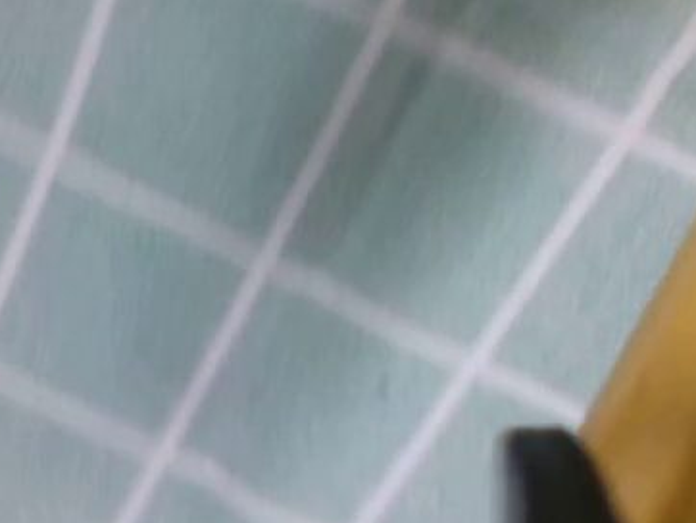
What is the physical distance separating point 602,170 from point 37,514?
6.22 inches

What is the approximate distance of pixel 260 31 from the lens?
0.21 meters

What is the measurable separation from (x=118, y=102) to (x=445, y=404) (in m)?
0.09

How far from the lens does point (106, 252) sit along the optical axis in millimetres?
239

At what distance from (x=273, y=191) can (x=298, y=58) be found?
0.091 ft

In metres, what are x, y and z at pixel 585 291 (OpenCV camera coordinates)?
(0.045, 0.006, 0.221)

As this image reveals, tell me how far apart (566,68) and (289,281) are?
7.0 centimetres

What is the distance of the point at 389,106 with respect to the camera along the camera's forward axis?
211mm

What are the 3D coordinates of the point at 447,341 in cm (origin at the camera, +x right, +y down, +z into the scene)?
(2.0, 1.6, 23.2)

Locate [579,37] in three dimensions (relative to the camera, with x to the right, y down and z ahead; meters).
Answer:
(0.039, -0.038, 0.199)

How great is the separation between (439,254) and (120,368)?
77mm

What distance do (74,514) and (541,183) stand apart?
139 millimetres

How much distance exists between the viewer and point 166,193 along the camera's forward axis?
9.04 inches

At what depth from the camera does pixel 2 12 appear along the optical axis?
0.22 meters

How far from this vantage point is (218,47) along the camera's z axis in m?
0.21

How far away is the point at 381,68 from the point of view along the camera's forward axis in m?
0.21

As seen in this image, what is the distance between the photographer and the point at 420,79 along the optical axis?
0.682 feet

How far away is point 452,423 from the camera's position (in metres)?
0.24
